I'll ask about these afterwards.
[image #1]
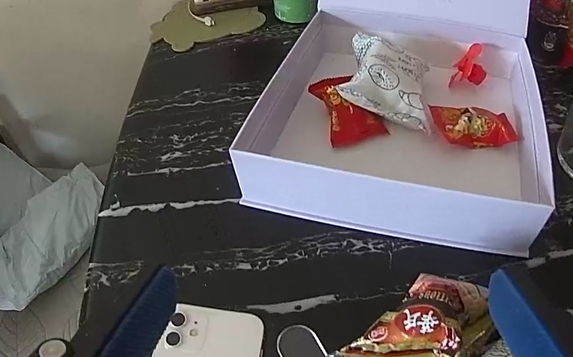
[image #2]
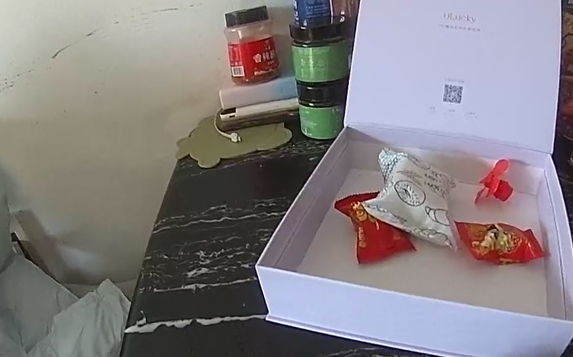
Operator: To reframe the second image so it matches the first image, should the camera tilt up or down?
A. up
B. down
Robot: B
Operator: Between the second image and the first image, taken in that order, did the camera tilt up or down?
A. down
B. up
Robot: A
